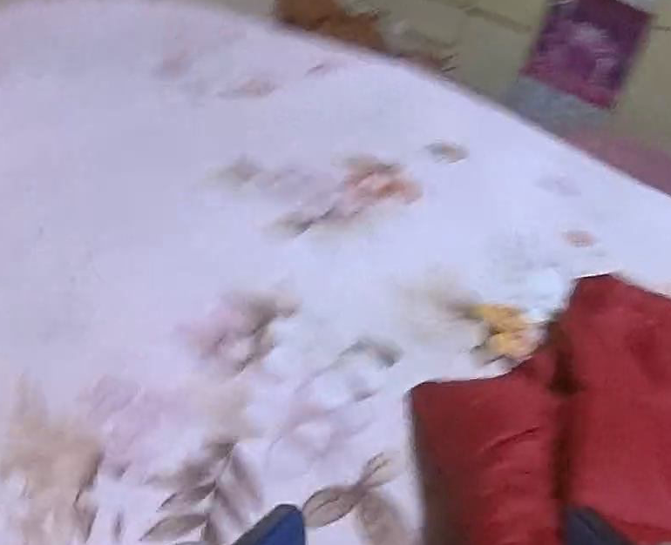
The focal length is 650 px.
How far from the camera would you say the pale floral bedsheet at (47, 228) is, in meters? approx. 0.340 m
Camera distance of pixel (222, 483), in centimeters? approx. 22.2 cm
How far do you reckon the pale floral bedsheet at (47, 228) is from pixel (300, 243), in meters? approx. 0.145 m
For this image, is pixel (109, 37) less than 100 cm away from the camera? yes
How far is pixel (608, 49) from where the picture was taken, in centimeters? approx. 227.9 cm
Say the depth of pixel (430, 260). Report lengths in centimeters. approx. 39.4 cm
